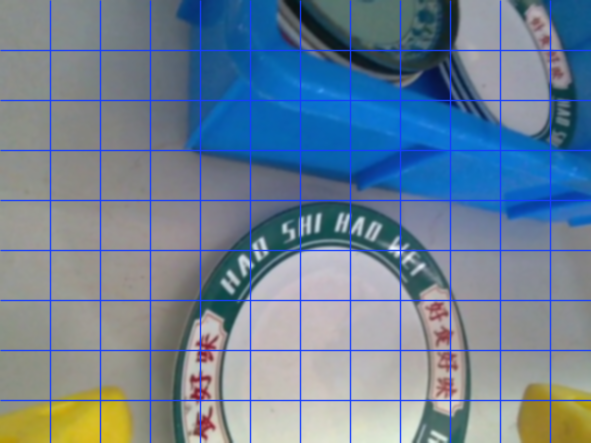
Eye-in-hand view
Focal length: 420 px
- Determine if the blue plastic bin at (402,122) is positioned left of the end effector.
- No
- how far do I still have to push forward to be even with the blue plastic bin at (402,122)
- 3.2 inches
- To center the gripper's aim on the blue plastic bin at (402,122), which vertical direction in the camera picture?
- Up
